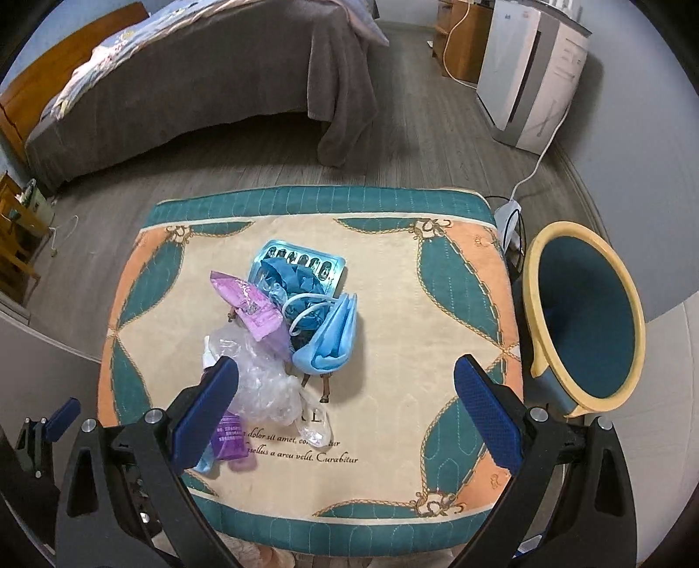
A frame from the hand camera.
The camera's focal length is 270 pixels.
> Which one is more in the foreground, the spot at 484,155 or the spot at 364,435?
spot at 364,435
> Estimate the distance between the camera and the spot at 565,350. (in mm)
380
> Guess how far the spot at 143,147 is from the lens. (in mm)
686
> How far is the spot at 392,166 beyond the spot at 385,497 as seen from the camera, in mm?
510
> depth from camera for the spot at 120,208
(in mm)
697
> Distance of the spot at 484,155 relative to the spot at 385,497, in mm?
933
